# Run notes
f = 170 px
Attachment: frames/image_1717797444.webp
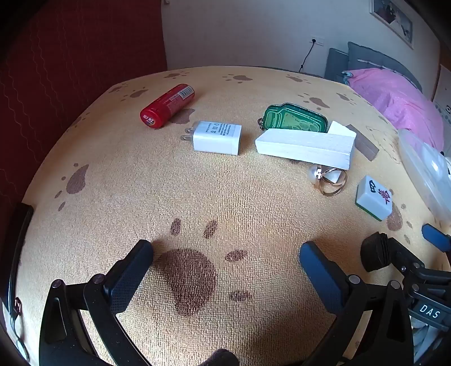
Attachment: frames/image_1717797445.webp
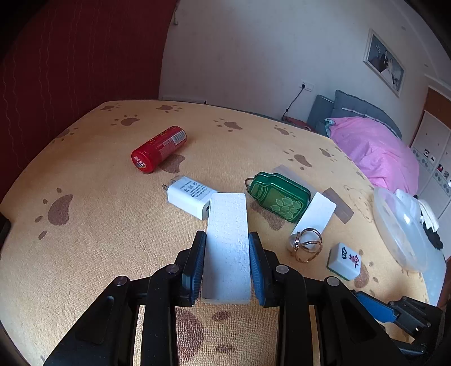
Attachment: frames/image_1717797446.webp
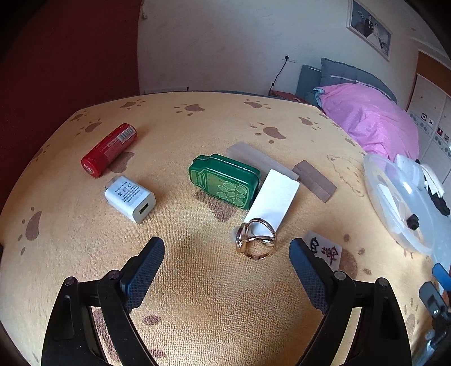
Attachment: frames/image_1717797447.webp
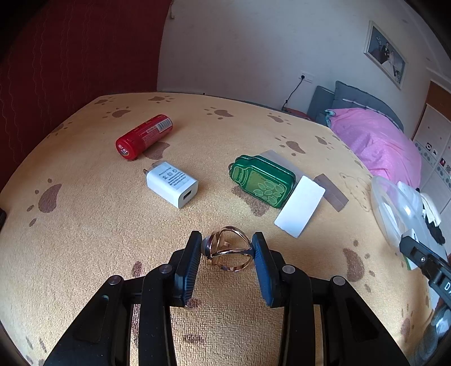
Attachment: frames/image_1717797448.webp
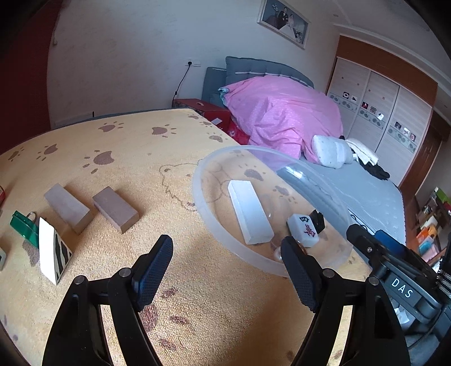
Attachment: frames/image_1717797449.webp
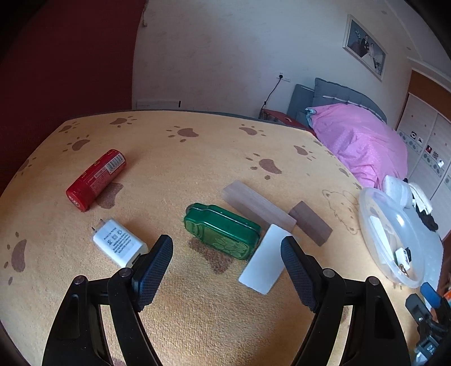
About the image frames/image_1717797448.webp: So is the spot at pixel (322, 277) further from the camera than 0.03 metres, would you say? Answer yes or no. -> yes
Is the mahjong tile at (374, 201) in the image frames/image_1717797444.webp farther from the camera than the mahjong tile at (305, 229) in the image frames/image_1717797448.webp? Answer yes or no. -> no
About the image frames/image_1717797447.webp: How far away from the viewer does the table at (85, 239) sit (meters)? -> 0.111 metres
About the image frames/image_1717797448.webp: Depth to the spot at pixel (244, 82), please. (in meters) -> 1.451 metres
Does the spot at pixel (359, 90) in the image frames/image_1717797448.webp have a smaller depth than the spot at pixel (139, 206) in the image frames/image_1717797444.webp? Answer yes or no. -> no
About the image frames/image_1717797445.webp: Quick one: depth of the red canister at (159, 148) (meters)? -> 0.198 metres
